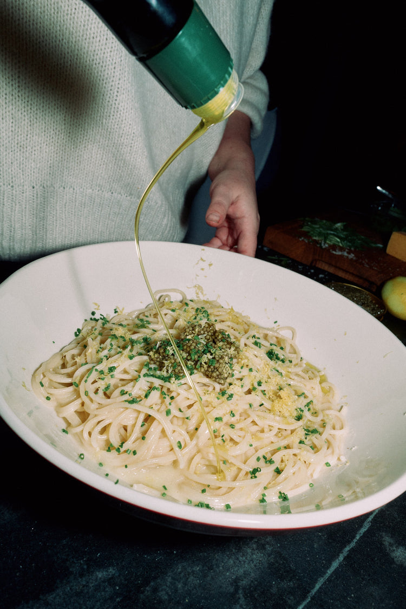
(1) Of the herb sprig on board and the cooked pasta, which lies nearer to the camera?
Solution: cooked pasta
(2) Of the spot at (136, 170) and the spot at (150, 27), which lies nearer to the camera?
Solution: spot at (150, 27)
(3) For this image, determine the depth of the spot at (113, 201). Answer in centimetres.
Solution: 43.3
